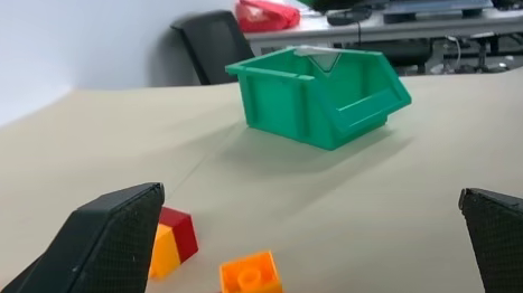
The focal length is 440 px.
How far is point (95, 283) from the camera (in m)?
0.066
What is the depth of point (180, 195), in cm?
42.1
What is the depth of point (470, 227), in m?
0.100
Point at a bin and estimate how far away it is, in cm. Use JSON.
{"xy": [318, 96], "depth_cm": 43.8}
